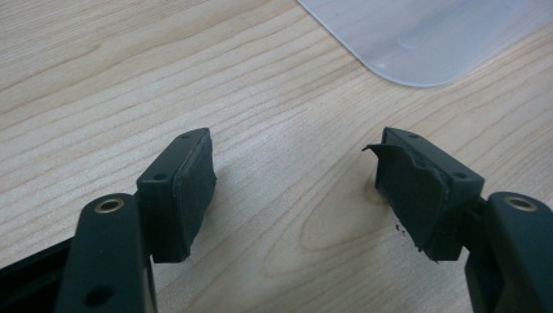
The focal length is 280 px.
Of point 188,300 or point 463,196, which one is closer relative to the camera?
point 463,196

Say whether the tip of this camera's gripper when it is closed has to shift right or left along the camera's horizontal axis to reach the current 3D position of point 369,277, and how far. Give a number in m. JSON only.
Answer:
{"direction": "right", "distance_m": 0.022}

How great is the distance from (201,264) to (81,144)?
71 millimetres

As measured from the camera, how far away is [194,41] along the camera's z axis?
0.458 ft

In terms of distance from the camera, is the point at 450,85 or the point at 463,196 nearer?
the point at 463,196

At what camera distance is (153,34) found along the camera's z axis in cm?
14.1

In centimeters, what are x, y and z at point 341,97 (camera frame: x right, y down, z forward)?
(2.9, -2.7, 12.7)

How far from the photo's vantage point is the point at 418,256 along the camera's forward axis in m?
0.099

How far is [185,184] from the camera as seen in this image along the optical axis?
73mm

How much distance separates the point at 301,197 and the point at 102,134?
3.39 inches

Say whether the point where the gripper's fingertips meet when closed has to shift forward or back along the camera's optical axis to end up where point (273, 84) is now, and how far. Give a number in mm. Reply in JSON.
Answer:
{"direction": "forward", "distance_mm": 18}

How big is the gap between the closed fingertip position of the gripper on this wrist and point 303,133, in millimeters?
14

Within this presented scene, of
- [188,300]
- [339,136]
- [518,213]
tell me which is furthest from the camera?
[339,136]

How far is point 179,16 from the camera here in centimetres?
14.7

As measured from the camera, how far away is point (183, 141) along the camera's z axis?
0.087 metres

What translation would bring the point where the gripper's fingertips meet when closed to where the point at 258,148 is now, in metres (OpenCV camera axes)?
(-0.017, -0.005, 0.004)

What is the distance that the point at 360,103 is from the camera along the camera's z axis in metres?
0.126

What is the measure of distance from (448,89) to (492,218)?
0.284 feet

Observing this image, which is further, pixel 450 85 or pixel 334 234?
pixel 450 85

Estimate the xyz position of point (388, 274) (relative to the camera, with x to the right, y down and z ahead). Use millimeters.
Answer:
(38, 40, 96)

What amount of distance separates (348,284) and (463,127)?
8.4cm

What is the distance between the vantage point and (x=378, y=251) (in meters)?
0.099

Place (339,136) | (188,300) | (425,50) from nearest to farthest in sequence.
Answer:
(188,300)
(339,136)
(425,50)

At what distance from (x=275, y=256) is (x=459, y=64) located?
12.5 centimetres

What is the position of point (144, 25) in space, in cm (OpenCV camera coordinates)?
(-6.8, -6.7, 14.4)

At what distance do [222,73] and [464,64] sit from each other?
116 mm

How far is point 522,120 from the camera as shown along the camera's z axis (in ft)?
0.407
